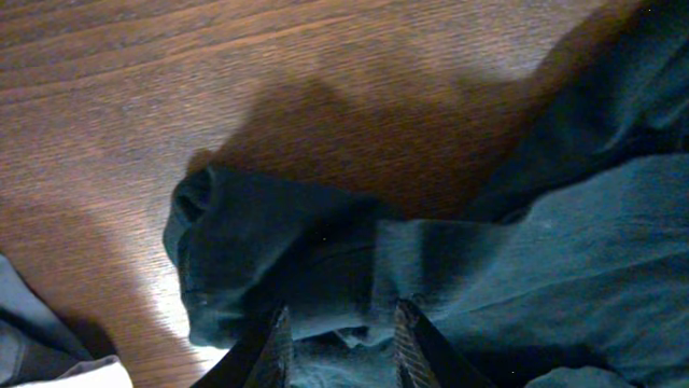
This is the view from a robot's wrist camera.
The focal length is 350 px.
Input: Give me the depth of point <293, 59>. Report lengths in inches.
Output: 4.6
Input: What is the Euclidean distance between the shirt @ <322, 259> and point <53, 106> in inches?
Output: 4.5
Input: Please tell me the depth of the shirt @ <322, 259> as seen from the camera. Report lengths in inches.
Output: 5.1
